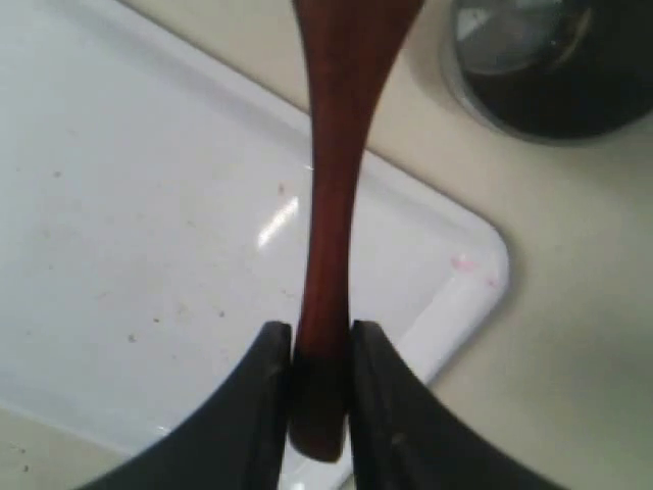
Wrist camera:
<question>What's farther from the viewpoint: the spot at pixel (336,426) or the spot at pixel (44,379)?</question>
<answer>That's the spot at pixel (44,379).</answer>
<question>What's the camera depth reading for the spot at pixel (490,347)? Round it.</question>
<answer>The depth is 0.24m.</answer>
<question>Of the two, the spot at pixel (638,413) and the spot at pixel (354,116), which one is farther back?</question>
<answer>That would be the spot at pixel (638,413).</answer>
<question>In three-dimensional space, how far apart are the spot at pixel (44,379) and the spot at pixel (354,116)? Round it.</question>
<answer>0.23m or so.</answer>
